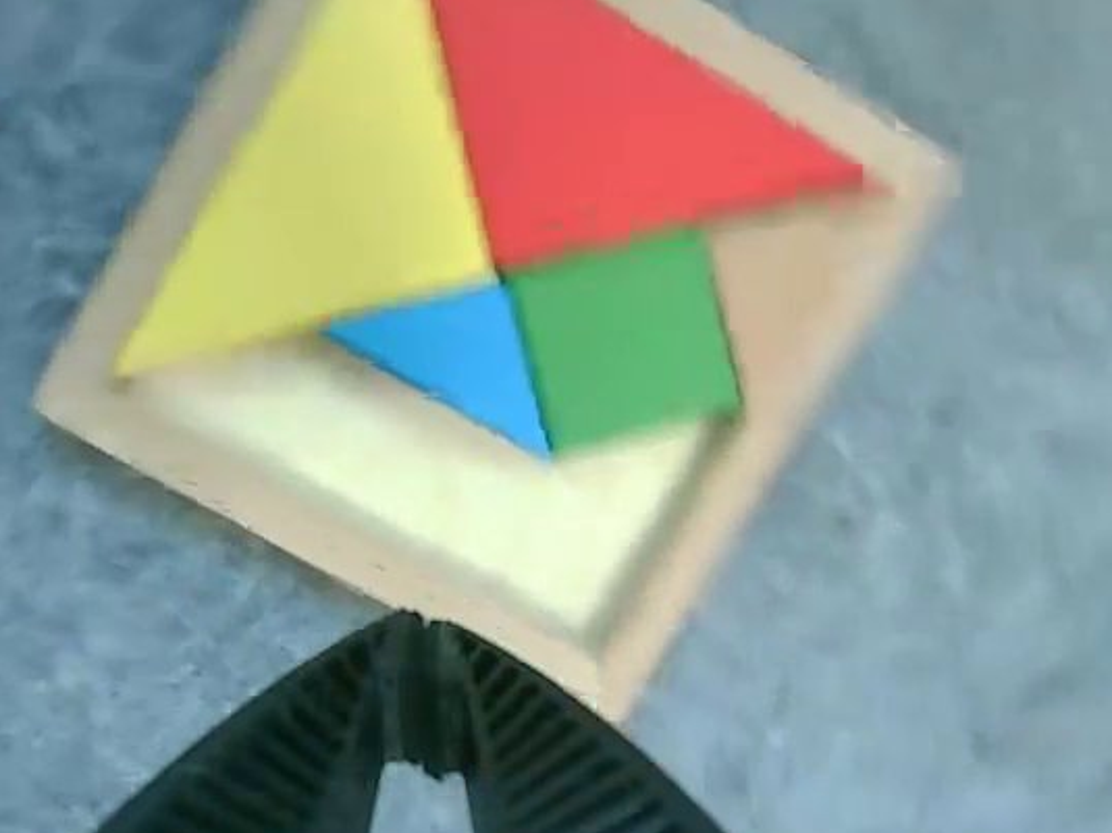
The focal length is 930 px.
line length the yellow triangle at 341,212 to the small blue triangle at 452,343 (inches) = 1
the green square depth (inches) = 7
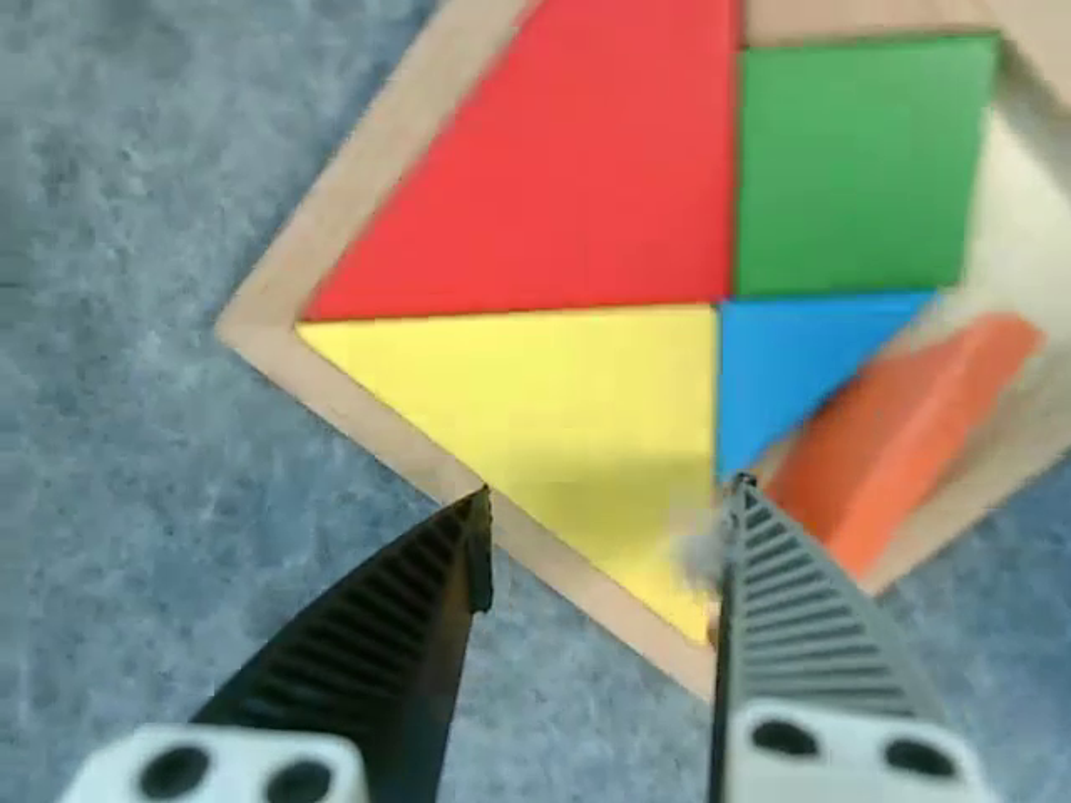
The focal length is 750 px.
the small blue triangle at 790,350 depth (inches) = 5
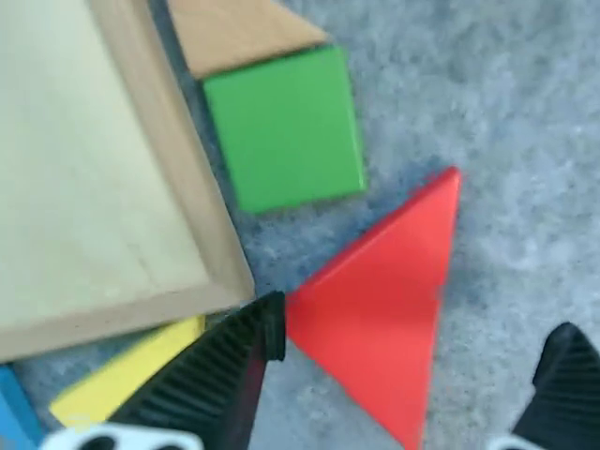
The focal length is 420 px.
the green square depth (inches) = 4
